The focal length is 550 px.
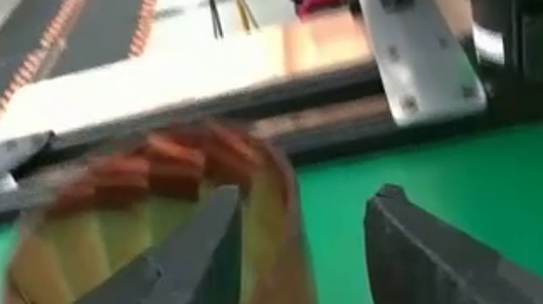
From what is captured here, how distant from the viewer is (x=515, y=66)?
0.930ft

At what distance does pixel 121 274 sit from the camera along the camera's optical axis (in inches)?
2.70

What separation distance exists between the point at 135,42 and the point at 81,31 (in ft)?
1.429

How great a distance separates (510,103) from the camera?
288 millimetres

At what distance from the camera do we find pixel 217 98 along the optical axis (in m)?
0.365

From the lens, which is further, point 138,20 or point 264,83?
point 138,20

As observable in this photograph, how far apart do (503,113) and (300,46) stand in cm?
17.2

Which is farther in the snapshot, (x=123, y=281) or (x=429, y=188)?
(x=429, y=188)

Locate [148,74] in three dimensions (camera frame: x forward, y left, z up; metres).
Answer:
(0.444, 0.102, 0.064)

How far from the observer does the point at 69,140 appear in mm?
376

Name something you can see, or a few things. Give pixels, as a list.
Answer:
- cup (138,225)

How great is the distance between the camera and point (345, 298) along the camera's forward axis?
0.247 metres

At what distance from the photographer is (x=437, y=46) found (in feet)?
1.086

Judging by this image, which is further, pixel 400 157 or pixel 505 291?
pixel 400 157

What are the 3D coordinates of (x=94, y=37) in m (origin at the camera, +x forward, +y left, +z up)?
(2.514, 0.836, 0.541)

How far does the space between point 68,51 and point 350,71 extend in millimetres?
2397

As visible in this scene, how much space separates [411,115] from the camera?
0.295 m

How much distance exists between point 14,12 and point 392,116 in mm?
3272
